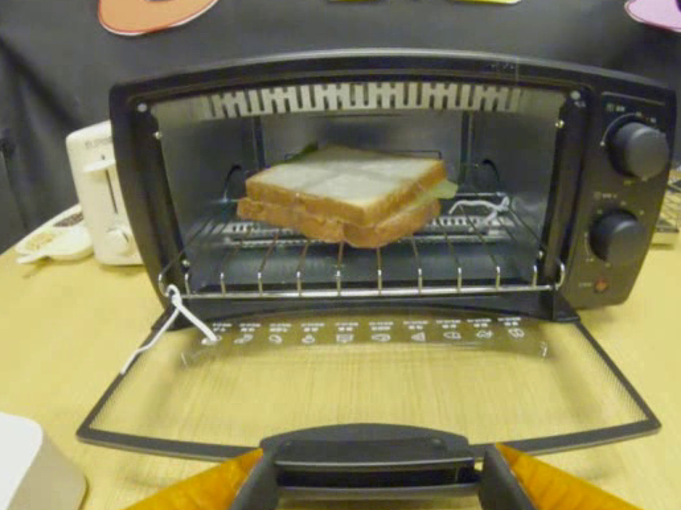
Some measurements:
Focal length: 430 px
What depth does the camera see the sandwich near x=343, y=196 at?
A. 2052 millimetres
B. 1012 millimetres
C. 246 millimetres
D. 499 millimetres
C. 246 millimetres
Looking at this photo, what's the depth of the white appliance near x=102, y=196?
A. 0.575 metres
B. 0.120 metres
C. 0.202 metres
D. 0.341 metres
D. 0.341 metres
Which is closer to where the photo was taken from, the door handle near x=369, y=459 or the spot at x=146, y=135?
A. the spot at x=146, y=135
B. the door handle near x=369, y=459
B. the door handle near x=369, y=459
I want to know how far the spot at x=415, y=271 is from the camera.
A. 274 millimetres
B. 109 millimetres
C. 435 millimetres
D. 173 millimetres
A. 274 millimetres
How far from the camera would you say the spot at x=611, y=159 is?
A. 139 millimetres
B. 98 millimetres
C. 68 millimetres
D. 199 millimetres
D. 199 millimetres
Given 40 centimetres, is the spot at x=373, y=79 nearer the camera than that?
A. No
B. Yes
B. Yes
